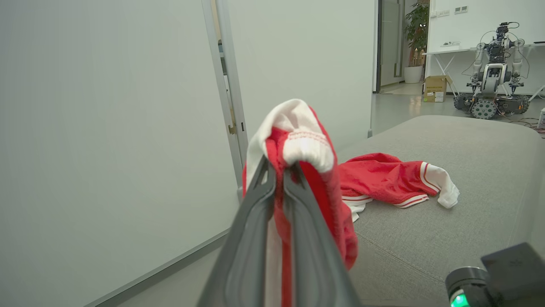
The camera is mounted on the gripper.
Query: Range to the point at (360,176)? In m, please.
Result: 0.505 meters
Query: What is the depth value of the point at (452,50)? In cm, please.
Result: 273.6 centimeters
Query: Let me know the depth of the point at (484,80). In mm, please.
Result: 1996 millimeters
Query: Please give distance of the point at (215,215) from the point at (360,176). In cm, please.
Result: 56.6 centimeters
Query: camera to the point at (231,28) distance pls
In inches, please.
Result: 28.2 inches
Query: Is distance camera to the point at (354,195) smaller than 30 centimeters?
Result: no
